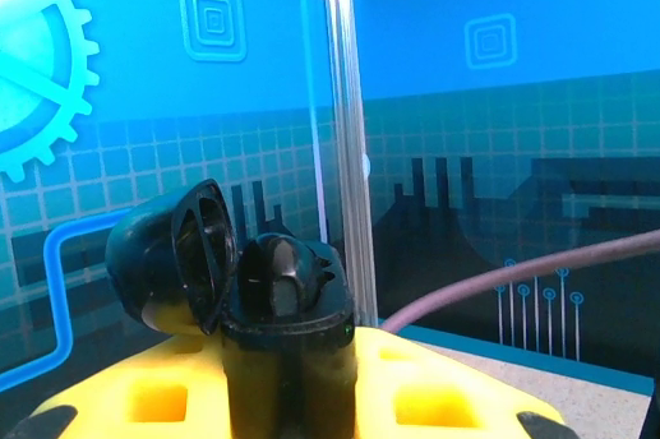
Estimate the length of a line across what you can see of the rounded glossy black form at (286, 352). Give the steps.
Real size ≈ 1.8 cm
Edges: (222, 356), (353, 349)
Size in the image = sqrt((353 - 222)^2 + (356 - 349)^2) = 131 px
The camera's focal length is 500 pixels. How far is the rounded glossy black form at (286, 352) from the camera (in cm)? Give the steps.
Distance from the camera = focal length * real size / size in the image = 500 * 1.8 / 131 = 6.9 cm
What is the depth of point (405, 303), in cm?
91.1
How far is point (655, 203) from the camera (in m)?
0.64
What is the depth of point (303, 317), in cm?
6.7
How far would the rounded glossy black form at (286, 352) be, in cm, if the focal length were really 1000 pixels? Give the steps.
Distance from the camera = focal length * real size / size in the image = 1000 * 1.8 / 131 = 13.7 cm
